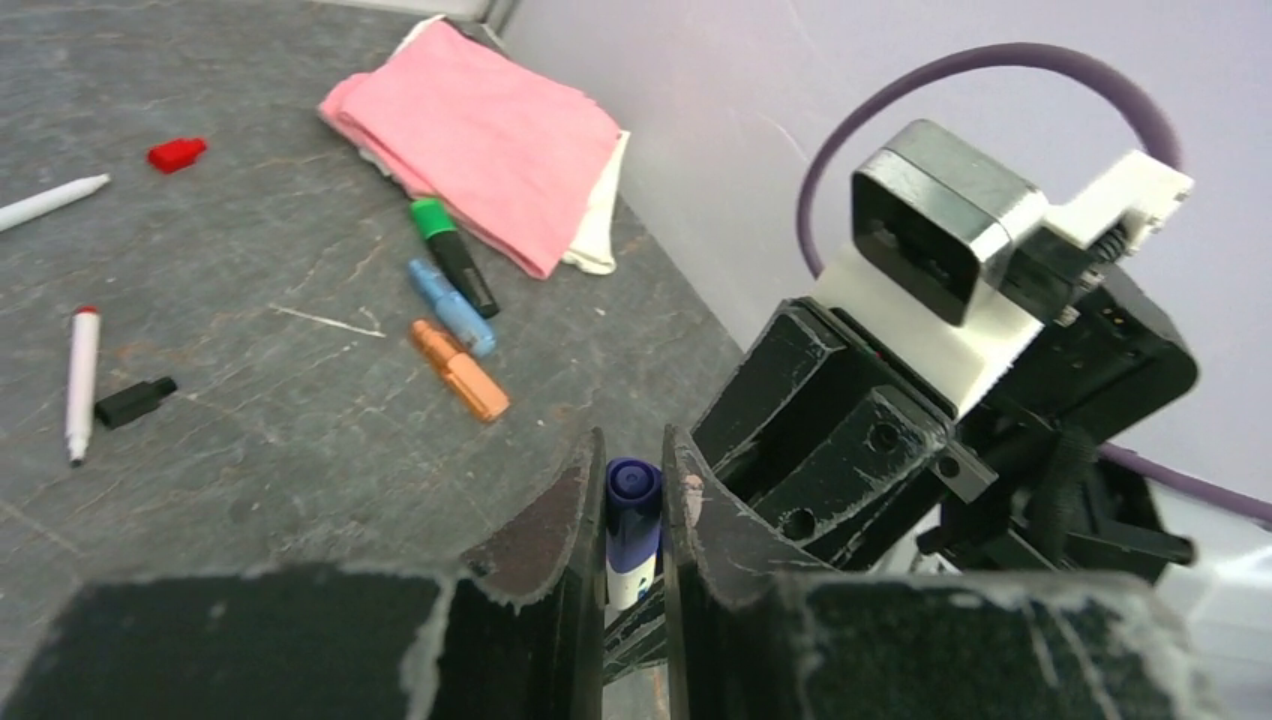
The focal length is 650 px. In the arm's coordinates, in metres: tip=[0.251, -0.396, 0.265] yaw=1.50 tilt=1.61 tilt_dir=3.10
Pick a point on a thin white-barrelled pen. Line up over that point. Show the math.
Thin white-barrelled pen: pixel (86, 326)
Spot straight below the gripper: (332, 700)
Offset right in the image: about -0.168 m
Offset up in the image: about 0.143 m
Image right, in the arm's axes = (cos(yaw), sin(yaw)) = (cos(1.50), sin(1.50)) = (0.071, 0.997)
Image up, in the arm's axes = (-sin(yaw), cos(yaw)) = (-0.997, 0.071)
Move = offset right * image right + offset up * image up = -0.168 * (0.071, 0.997) + 0.143 * (-0.997, 0.071) = (-0.154, -0.157) m
New position = tip + move = (0.251, -0.396) + (-0.154, -0.157) = (0.097, -0.553) m
Distance to move = sqrt((-0.154)^2 + (-0.157)^2) = 0.220 m
Lined up before the move (within 0.02 m)? 0.220 >= 0.02, so no
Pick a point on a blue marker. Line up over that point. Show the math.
Blue marker: pixel (470, 329)
Spot straight below the gripper: (332, 700)
Offset right in the image: about 0.015 m
Offset up in the image: about 0.234 m
Image right, in the arm's axes = (cos(yaw), sin(yaw)) = (cos(1.50), sin(1.50)) = (0.071, 0.997)
Image up, in the arm's axes = (-sin(yaw), cos(yaw)) = (-0.997, 0.071)
Move = offset right * image right + offset up * image up = 0.015 * (0.071, 0.997) + 0.234 * (-0.997, 0.071) = (-0.232, 0.032) m
New position = tip + move = (0.251, -0.396) + (-0.232, 0.032) = (0.019, -0.364) m
Distance to move = sqrt((-0.232)^2 + 0.032^2) = 0.234 m
Lined up before the move (within 0.02 m)? 0.234 >= 0.02, so no
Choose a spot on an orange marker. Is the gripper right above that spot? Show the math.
Orange marker: pixel (483, 396)
Spot straight below the gripper: (332, 700)
Offset right in the image: about 0.037 m
Offset up in the image: about 0.190 m
Image right, in the arm's axes = (cos(yaw), sin(yaw)) = (cos(1.50), sin(1.50)) = (0.071, 0.997)
Image up, in the arm's axes = (-sin(yaw), cos(yaw)) = (-0.997, 0.071)
Move = offset right * image right + offset up * image up = 0.037 * (0.071, 0.997) + 0.190 * (-0.997, 0.071) = (-0.187, 0.050) m
New position = tip + move = (0.251, -0.396) + (-0.187, 0.050) = (0.064, -0.346) m
Distance to move = sqrt((-0.187)^2 + 0.050^2) = 0.194 m
Lined up (within 0.02 m)? 0.194 >= 0.02, so no
